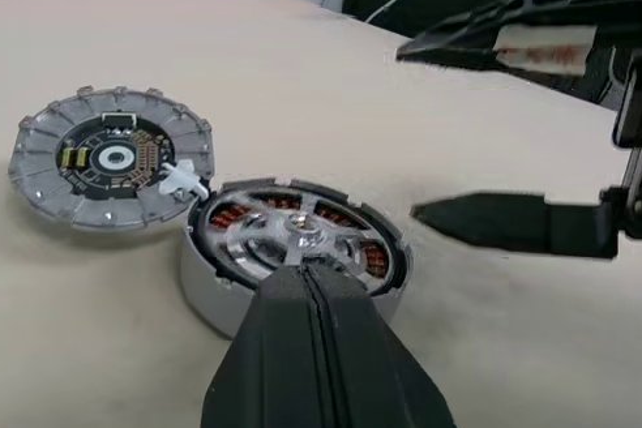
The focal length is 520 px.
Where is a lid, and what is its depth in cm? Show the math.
Position in the image: (115, 158)
Opposite edges: (12, 158), (213, 158)
Apparent span = 213 - 12 = 201 px
Actual span: about 8.5 cm
Depth = focal length * actual span / apparent span = 520 * 8.5 / 201 = 22.0 cm
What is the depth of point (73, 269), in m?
0.210
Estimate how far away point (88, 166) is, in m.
0.225
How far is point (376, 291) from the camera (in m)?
0.190
